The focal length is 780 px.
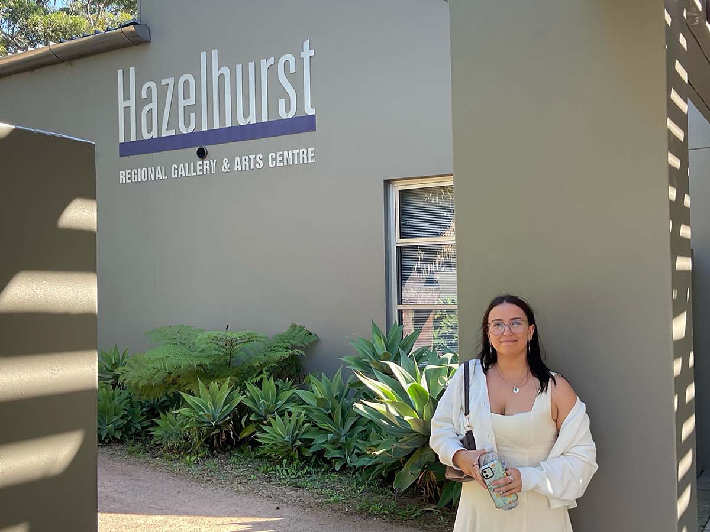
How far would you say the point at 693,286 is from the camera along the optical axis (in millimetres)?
6929

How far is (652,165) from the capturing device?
325cm

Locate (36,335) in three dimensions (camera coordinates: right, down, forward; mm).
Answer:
(-1102, 240, 2706)

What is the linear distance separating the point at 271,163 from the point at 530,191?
18.1ft

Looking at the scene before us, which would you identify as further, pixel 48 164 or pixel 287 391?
pixel 287 391

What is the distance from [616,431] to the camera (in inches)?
132

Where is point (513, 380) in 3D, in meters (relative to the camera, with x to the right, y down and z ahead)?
(0.65, 0.47, 3.16)

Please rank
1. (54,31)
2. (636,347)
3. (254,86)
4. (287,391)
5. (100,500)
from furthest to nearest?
(54,31) → (254,86) → (287,391) → (100,500) → (636,347)

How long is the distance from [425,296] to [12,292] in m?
5.68

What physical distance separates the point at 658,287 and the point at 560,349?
20.5 inches

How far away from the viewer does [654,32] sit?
330 centimetres

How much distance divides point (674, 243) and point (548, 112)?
81 centimetres

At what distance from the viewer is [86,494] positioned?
2.90 metres

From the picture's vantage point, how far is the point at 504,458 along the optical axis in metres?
3.04

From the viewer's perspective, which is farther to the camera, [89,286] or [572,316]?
[572,316]

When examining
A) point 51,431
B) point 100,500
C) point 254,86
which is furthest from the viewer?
point 254,86

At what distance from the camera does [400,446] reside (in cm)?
502

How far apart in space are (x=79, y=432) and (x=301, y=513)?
271cm

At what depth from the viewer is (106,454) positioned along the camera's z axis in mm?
7247

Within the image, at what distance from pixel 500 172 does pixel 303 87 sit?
17.2 ft

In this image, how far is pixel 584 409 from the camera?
310 centimetres

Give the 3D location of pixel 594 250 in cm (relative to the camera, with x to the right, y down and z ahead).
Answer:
(106, -7, 341)

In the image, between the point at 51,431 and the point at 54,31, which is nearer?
the point at 51,431
